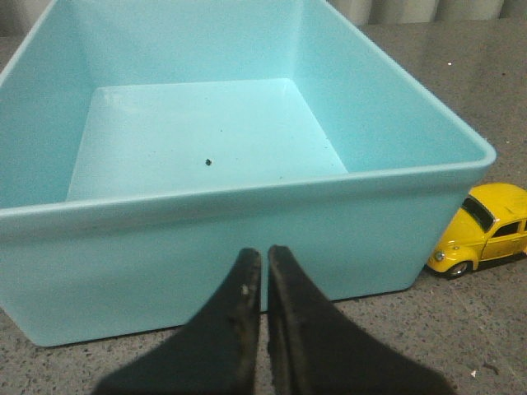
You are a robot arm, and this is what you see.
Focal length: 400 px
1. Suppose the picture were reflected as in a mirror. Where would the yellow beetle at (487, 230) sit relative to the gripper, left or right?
left
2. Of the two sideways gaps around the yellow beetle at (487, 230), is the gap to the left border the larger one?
yes
